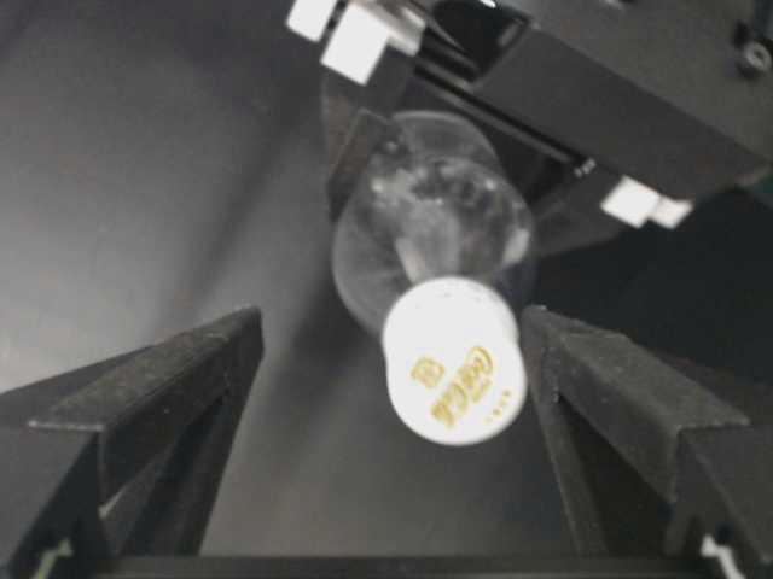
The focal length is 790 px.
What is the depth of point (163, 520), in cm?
11.9
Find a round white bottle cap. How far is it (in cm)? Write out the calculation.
Position in the image: (453, 360)
Endpoints: (439, 278), (467, 444)
Size in pixels = √((467 - 439)² + (444 - 278)²) = 168 px
Real size ≈ 3.8 cm
Depth = focal length · real size / size in pixels = 790 · 3.8 / 168 = 17.9 cm
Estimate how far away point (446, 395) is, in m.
0.174
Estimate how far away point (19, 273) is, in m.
0.371
